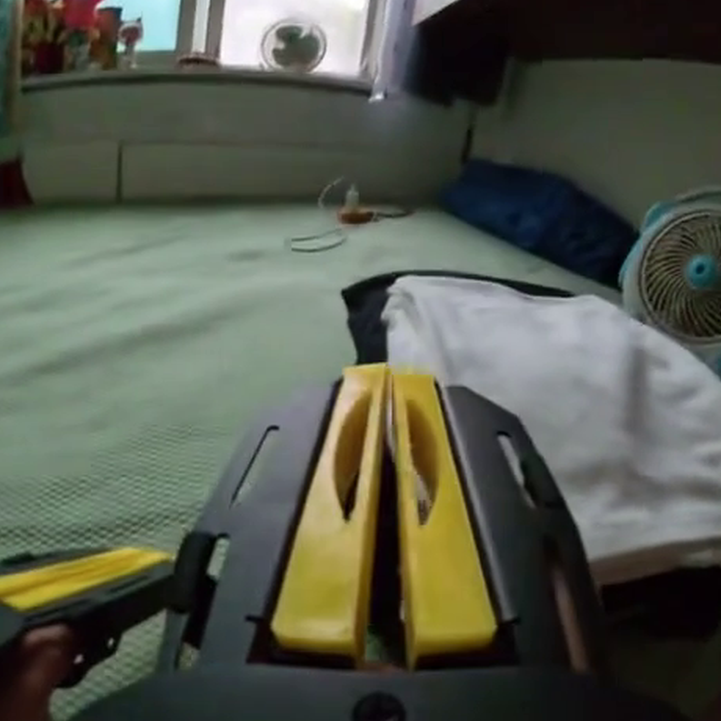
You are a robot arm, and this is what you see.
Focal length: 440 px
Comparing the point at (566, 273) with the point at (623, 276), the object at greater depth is the point at (566, 273).
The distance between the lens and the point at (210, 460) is 36 cm.
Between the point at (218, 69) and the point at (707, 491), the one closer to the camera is the point at (707, 491).
